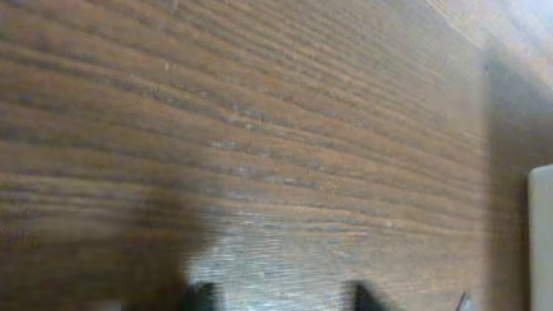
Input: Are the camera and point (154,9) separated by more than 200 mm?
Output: nope
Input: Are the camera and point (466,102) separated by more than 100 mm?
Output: yep
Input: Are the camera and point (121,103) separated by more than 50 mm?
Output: yep
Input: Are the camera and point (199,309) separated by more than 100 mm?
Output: nope
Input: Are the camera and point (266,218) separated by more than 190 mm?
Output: nope
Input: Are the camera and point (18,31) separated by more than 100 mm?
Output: nope
